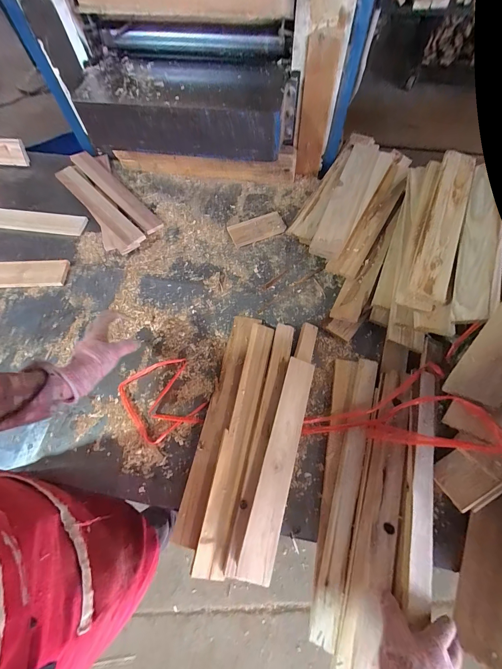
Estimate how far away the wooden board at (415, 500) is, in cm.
48.8
